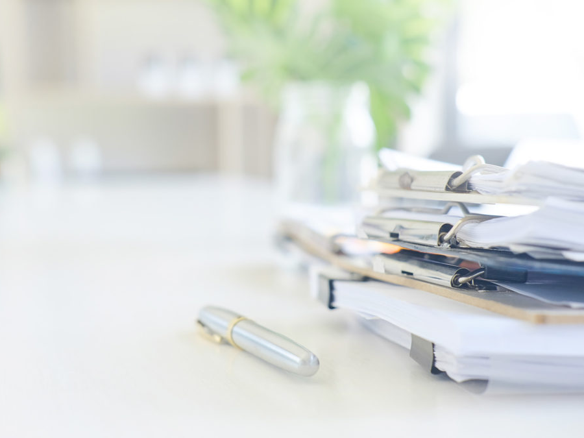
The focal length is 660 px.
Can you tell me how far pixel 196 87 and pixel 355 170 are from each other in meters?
2.81

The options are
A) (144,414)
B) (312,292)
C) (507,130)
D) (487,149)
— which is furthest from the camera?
(507,130)

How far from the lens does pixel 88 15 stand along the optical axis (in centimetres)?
340

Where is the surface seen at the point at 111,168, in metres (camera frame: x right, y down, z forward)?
(-1.05, -0.29, 3.80)

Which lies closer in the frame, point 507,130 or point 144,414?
point 144,414

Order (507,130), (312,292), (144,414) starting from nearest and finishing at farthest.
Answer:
(144,414), (312,292), (507,130)

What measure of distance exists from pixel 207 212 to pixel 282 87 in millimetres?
688

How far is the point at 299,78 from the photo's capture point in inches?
35.6

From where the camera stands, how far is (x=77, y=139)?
3.73 meters

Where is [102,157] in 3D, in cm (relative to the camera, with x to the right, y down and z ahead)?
(-109, -36, 378)

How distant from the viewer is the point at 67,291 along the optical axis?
66 cm

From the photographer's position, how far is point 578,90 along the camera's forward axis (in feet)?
4.51

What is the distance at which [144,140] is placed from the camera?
382 centimetres

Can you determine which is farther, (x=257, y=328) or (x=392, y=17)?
(x=392, y=17)

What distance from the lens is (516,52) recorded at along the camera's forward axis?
1.52m

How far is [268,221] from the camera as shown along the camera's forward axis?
4.43 feet

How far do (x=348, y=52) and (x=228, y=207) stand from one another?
870 millimetres

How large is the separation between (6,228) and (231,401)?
3.65 ft

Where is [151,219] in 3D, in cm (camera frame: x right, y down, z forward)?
(-31, 0, 146)

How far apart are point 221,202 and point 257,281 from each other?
1205mm

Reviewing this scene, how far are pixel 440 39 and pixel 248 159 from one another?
6.13 feet

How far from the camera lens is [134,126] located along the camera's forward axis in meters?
3.78
